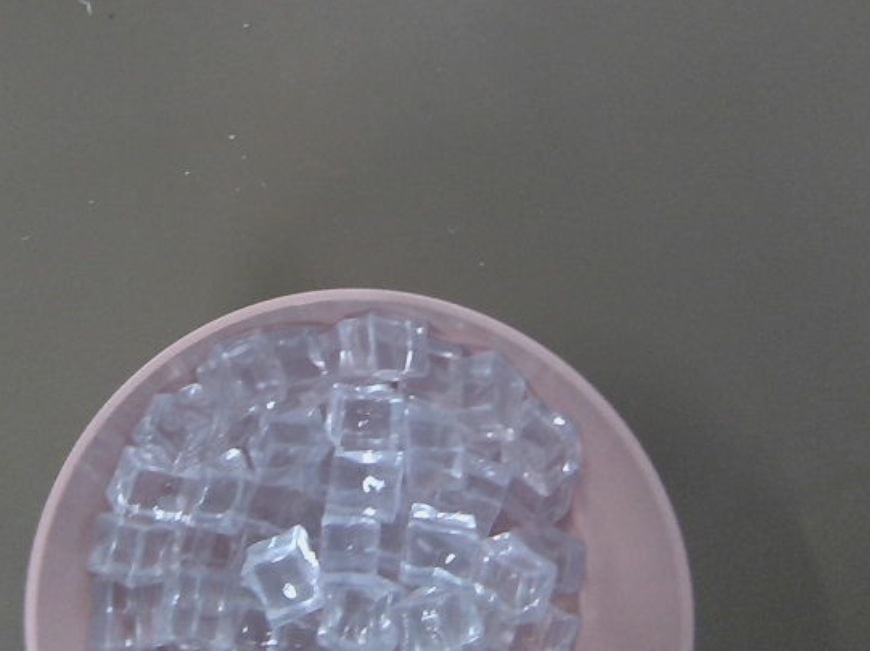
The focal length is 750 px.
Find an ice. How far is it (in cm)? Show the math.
Pixel: (280, 569)
Opposite edges: (267, 540), (300, 616)
Size in the image = sqrt((300 - 267)^2 + (616 - 540)^2) = 83 px
Real size ≈ 2.9 cm
Distance from the camera = focal length * real size / size in the image = 750 * 2.9 / 83 = 26.2 cm
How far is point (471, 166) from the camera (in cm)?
32.5
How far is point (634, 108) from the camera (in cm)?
32.6
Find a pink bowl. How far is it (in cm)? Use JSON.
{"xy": [637, 593], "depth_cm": 26.0}
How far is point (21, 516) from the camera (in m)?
0.32
